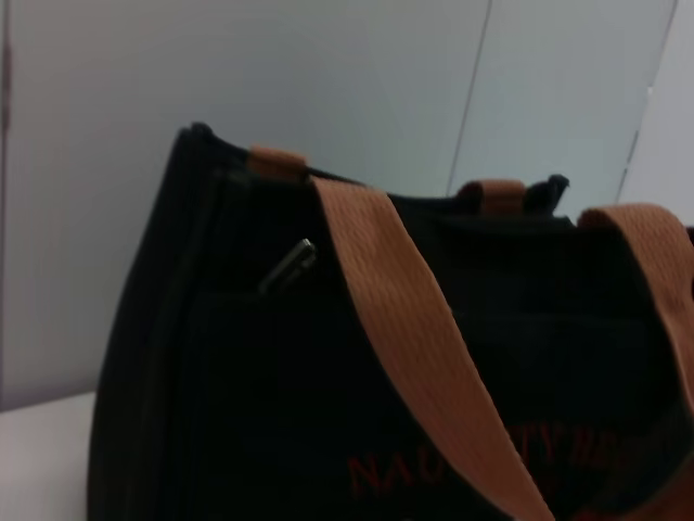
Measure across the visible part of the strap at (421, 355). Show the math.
Physical size ≈ 2.6 cm
Edge pixels: (386, 373), (460, 336)
Size in the image = √((460 - 386)² + (373 - 336)²) = 83 px
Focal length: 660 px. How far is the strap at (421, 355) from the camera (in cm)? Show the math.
Depth = focal length × physical size / size in the image = 660 × 2.6 / 83 = 20.7 cm
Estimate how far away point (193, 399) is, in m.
0.206
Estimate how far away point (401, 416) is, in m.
0.217
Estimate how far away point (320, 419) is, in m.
0.213
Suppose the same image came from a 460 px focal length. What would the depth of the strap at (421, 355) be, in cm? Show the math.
Depth = focal length × physical size / size in the image = 460 × 2.6 / 83 = 14.4 cm
